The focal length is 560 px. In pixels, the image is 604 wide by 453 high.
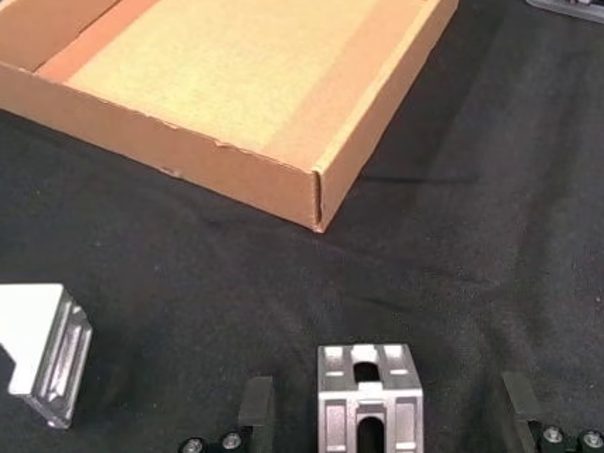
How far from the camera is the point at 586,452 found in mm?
127

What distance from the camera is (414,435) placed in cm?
18.3

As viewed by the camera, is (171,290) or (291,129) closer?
(171,290)

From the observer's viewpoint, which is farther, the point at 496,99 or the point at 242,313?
the point at 496,99

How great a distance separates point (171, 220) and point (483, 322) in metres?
0.143

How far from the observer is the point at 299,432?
0.667 ft

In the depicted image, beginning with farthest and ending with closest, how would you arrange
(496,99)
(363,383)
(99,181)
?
(496,99), (99,181), (363,383)

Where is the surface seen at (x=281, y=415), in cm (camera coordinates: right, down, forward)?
(-0.7, 6.9, 20.7)

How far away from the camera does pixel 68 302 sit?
0.207 metres

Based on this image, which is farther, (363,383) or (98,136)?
(98,136)

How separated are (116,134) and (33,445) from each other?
5.29 inches

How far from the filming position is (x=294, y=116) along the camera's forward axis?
291mm

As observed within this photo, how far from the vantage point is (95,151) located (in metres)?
0.282

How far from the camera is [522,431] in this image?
13.9 cm

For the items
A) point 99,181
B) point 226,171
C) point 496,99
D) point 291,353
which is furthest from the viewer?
point 496,99

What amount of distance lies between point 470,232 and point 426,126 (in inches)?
2.72

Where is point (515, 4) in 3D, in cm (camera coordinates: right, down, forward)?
(14.1, -14.7, 35.0)

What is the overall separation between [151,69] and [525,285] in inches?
8.99

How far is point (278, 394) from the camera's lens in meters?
0.211

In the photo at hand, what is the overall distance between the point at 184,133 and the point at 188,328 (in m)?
0.081

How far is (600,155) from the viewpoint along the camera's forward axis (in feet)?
0.898

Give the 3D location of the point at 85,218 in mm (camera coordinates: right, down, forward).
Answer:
(-98, -4, 260)

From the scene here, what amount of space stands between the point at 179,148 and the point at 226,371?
0.098m
